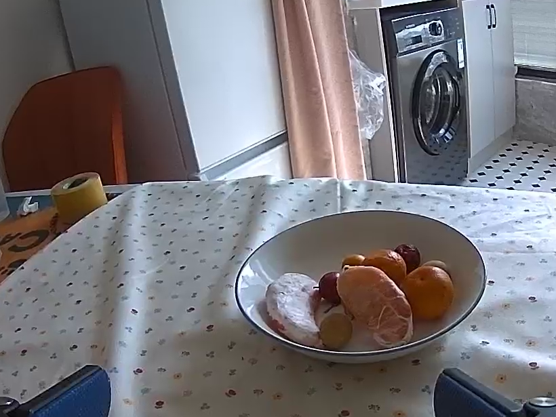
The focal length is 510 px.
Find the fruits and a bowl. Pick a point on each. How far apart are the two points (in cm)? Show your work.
Fruits: at (365, 301), depth ≈ 38.0 cm
Bowl: at (460, 247), depth ≈ 42.3 cm
Gap in the image plane ≈ 10.3 cm
Depth gap = 42.3 − 38.0 = 4.3 cm
Total distance = √(gap in the image plane² + depth gap²) = √(10.3² + 4.3²) = 11.2 cm
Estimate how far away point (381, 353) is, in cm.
32.5
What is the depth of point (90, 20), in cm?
126.9
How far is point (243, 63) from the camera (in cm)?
126.0
